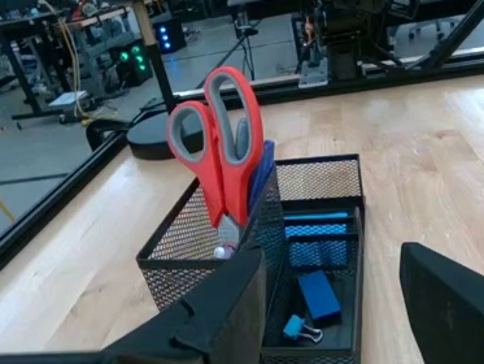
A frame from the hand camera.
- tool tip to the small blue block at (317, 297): 20.4 cm
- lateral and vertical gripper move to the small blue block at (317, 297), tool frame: right: 0.8 cm and down: 12.5 cm
